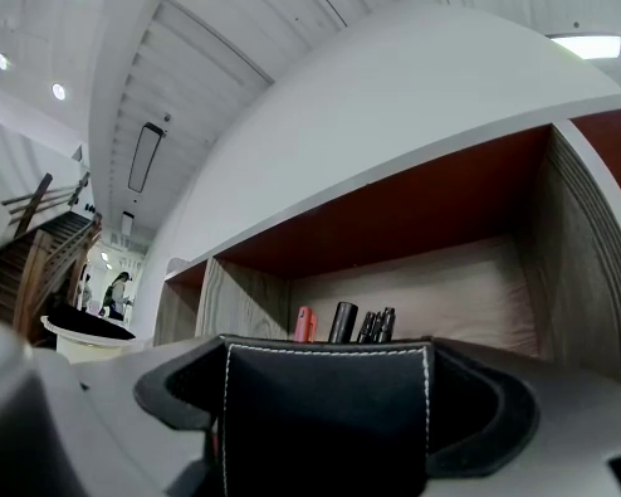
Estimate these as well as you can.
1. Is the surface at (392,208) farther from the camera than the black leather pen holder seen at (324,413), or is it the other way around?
surface at (392,208)
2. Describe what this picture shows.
A wide-angle view shows a black stitched holder with markers or pens standing behind its front edge, in front of a wooden shelf in a white room with a staircase and people in the background at left.
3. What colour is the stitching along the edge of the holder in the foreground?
White
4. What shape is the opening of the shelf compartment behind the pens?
It is roughly rectangular, though the wide-angle lens makes it look skewed.
